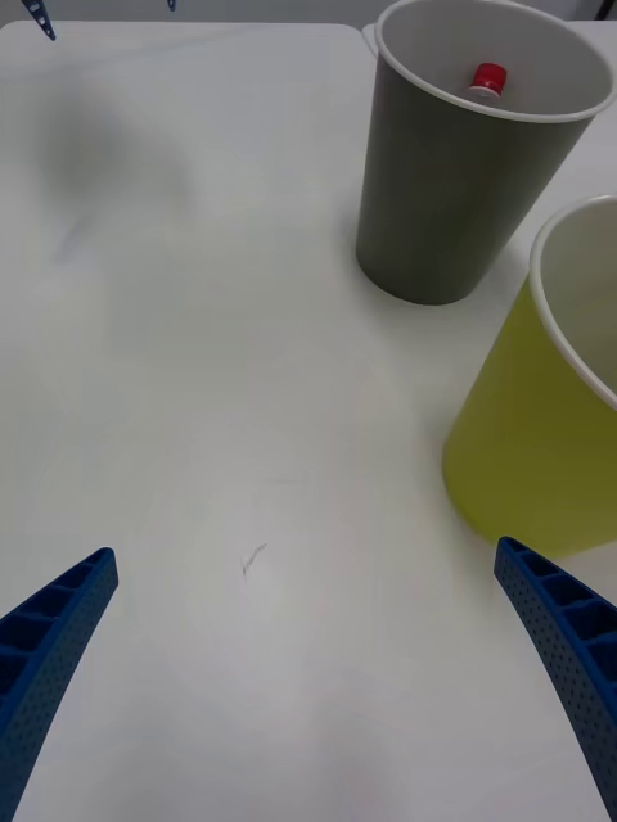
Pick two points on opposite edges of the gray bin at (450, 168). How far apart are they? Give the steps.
True size ≈ 17.4 cm
Edges: (367, 143), (563, 161)
Size in pixels = √((563 - 367)² + (161 - 143)²) = 197 px
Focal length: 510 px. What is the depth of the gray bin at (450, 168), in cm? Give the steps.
Depth = focal length × true size / size in pixels = 510 × 17.4 / 197 = 45.0 cm
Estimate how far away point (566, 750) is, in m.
0.364
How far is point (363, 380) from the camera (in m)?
0.506
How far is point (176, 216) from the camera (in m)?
0.589
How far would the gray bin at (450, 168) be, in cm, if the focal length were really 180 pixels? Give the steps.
Depth = focal length × true size / size in pixels = 180 × 17.4 / 197 = 15.9 cm
